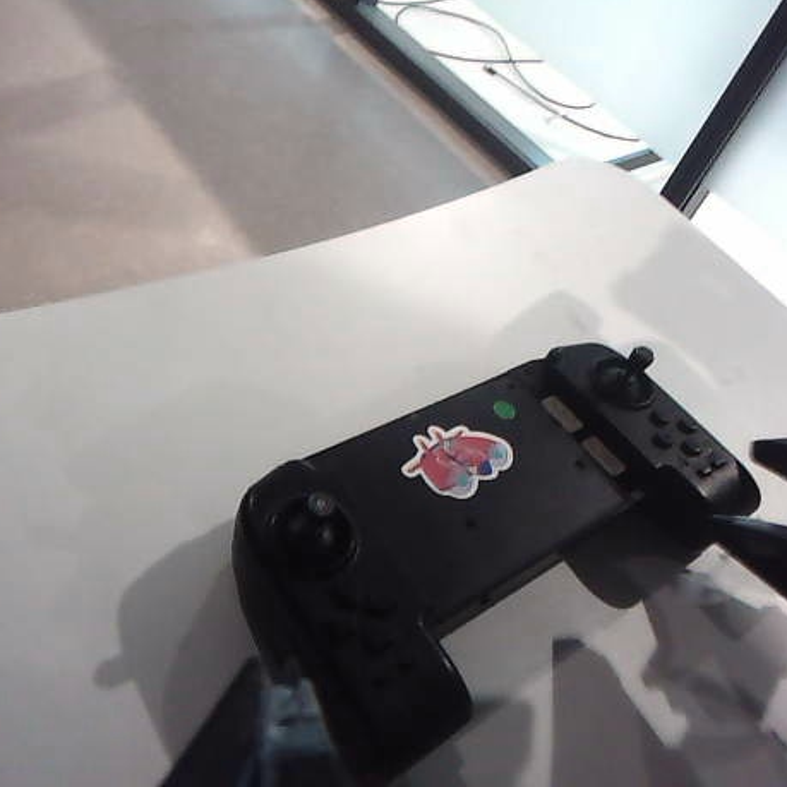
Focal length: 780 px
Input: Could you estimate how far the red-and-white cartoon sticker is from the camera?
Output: approximately 32 centimeters
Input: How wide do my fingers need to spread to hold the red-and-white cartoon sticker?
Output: approximately 3 centimeters
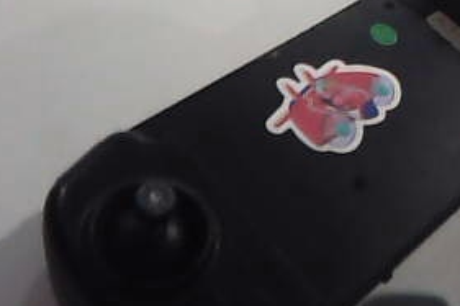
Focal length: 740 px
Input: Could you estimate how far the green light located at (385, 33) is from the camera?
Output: approximately 27 centimeters
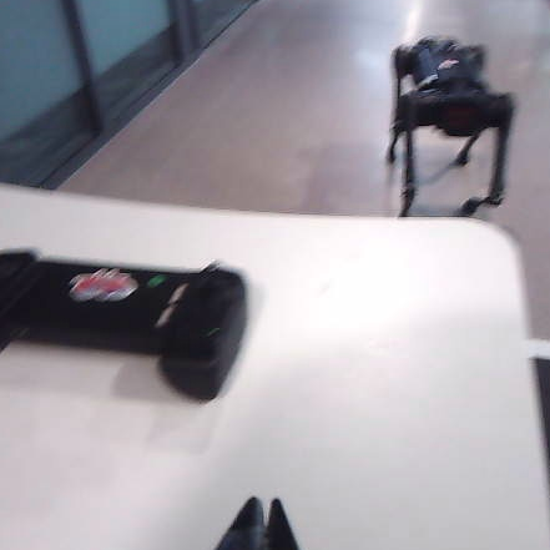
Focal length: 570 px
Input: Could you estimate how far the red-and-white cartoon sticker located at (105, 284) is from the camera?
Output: approximately 43 centimeters
